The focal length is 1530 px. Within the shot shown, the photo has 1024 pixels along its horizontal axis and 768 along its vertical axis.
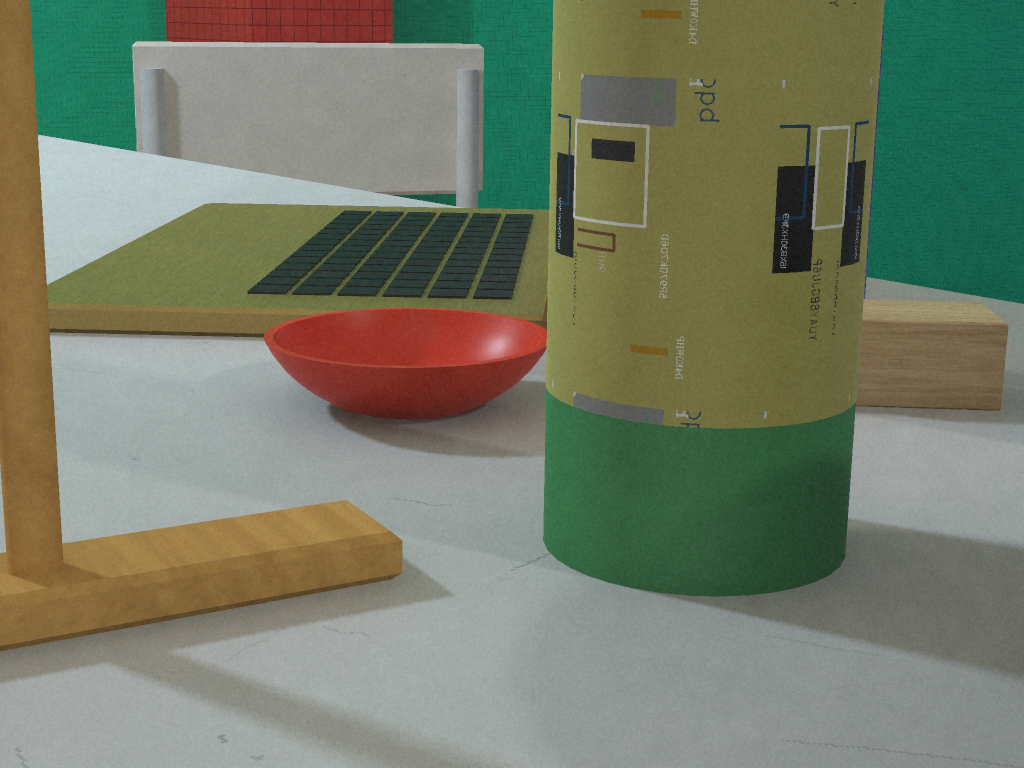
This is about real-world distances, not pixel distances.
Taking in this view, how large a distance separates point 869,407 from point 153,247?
1.282 ft

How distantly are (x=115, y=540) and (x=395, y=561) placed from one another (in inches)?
2.51

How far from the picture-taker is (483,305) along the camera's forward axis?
62.6 cm

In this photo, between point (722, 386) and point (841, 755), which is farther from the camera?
point (722, 386)

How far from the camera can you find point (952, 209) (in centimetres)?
413.2

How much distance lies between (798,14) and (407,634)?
155mm

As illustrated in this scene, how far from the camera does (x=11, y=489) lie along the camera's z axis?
320mm

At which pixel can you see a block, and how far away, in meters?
(931,355), 0.516 meters

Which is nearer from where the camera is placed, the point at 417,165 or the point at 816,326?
the point at 816,326

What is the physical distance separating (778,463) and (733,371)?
2.5 centimetres

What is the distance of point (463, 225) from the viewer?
0.85m

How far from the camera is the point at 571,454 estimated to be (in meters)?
0.36

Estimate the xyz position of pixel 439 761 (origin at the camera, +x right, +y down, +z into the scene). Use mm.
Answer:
(-13, 67, 273)

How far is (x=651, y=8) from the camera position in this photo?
1.065ft

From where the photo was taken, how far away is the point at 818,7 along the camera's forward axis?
324mm

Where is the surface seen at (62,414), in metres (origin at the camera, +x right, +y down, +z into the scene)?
(-0.146, 0.010, 0.498)

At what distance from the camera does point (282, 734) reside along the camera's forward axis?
0.927ft

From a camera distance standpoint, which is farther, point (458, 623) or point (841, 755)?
point (458, 623)
